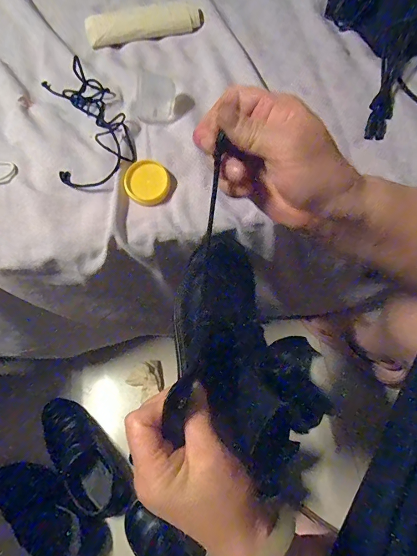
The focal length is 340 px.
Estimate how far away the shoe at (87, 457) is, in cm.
75.1
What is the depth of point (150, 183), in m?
0.419
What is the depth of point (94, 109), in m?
0.439
